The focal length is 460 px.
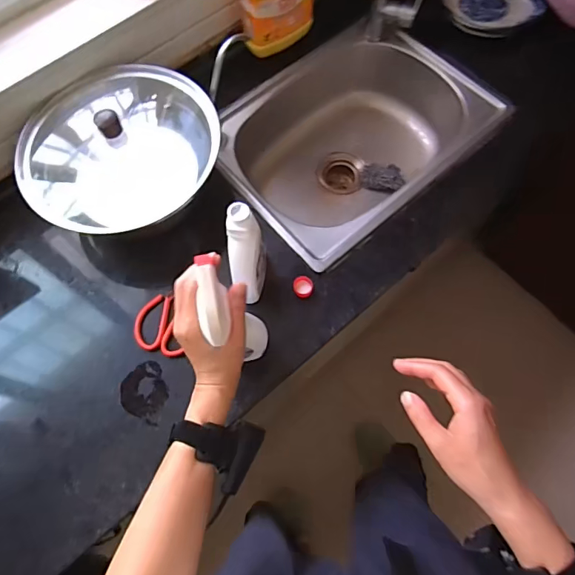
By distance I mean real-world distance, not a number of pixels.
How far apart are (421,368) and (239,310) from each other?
18.6 centimetres

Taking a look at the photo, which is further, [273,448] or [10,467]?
[273,448]

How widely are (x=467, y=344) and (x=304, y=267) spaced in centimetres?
97.4

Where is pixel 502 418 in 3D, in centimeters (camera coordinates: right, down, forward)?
(64.2, 38.6, 144.5)

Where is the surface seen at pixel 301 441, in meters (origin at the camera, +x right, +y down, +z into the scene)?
(0.049, 0.547, 1.711)

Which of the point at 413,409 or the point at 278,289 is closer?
the point at 413,409

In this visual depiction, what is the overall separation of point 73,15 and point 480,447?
0.854 m

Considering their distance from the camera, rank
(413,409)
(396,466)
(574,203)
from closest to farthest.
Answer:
(413,409) → (396,466) → (574,203)

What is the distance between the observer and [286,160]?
986 millimetres

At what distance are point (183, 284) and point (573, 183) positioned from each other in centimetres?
116.1

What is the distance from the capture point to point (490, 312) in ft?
4.916

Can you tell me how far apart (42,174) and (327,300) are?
0.508 metres

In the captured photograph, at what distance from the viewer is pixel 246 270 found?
0.666 m

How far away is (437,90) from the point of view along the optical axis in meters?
0.927

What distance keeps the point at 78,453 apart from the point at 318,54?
0.850m

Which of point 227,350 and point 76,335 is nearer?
point 227,350

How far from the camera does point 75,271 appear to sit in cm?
154.4

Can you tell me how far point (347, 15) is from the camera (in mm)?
946

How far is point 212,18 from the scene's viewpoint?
845 millimetres

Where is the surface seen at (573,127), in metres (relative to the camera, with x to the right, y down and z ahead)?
(0.751, -0.425, 1.217)

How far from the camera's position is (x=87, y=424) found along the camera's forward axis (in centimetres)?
69.7

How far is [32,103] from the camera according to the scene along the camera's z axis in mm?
762

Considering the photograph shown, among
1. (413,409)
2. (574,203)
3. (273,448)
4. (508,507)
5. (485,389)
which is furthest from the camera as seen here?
(273,448)
